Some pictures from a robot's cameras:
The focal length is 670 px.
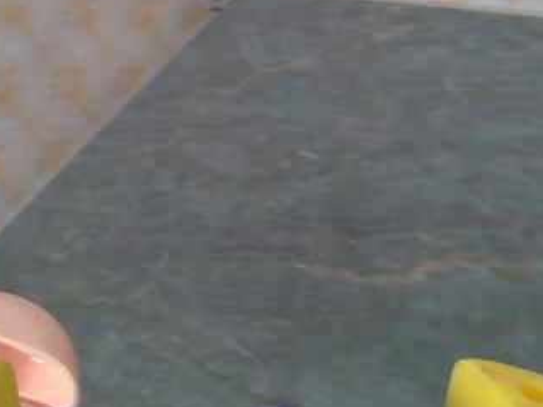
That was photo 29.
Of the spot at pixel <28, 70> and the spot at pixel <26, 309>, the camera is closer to the spot at pixel <26, 309>.
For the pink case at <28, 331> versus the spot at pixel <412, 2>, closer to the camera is the pink case at <28, 331>.
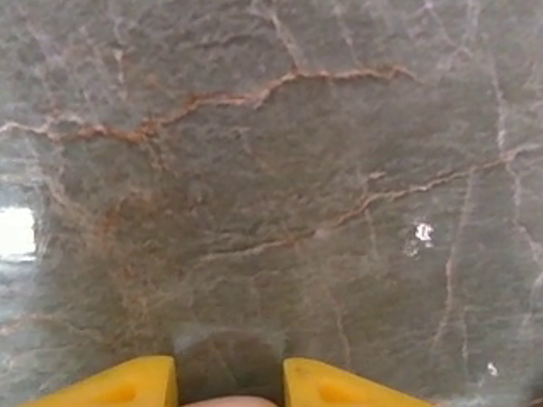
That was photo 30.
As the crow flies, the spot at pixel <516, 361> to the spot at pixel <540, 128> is 3.6cm.
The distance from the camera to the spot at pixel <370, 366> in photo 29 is 45.5cm.
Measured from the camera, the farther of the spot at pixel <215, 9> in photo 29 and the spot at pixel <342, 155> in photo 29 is the spot at pixel <215, 9> in photo 29.
